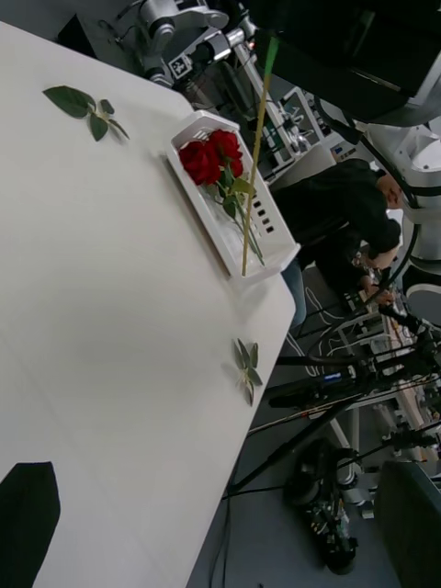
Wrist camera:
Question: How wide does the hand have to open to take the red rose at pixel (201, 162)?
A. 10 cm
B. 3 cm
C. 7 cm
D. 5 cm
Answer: C. 7 cm

